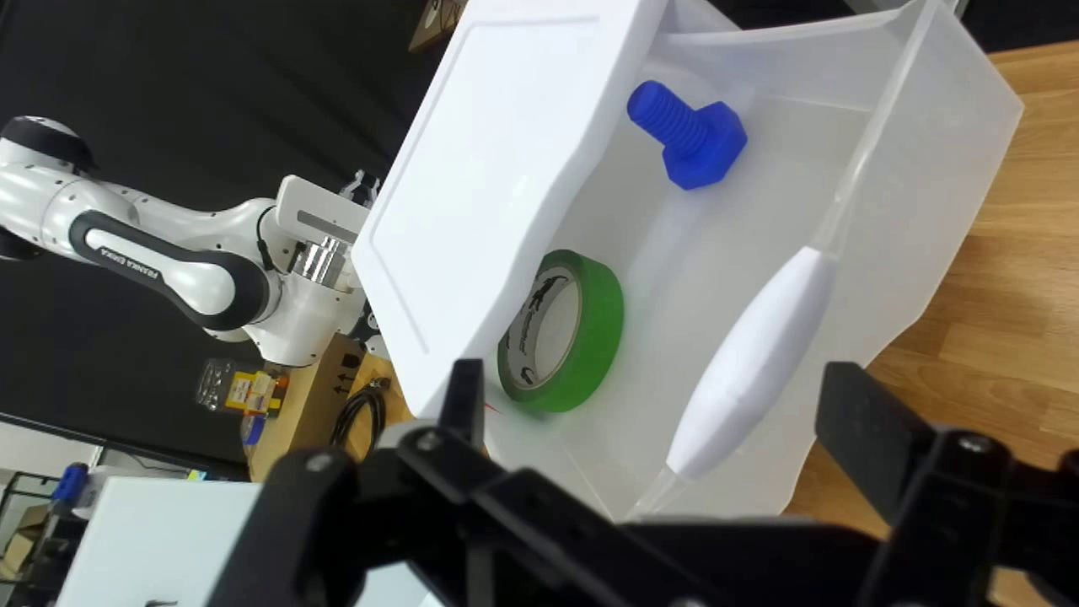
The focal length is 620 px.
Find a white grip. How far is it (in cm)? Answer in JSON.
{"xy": [754, 367], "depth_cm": 20.7}
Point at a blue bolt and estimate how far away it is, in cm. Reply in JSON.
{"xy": [704, 143], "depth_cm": 34.5}
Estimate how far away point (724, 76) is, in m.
0.34
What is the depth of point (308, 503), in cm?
9.7
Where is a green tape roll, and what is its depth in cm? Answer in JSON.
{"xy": [594, 337], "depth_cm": 37.2}
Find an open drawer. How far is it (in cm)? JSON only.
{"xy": [809, 160], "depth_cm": 30.0}
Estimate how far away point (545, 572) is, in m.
0.08
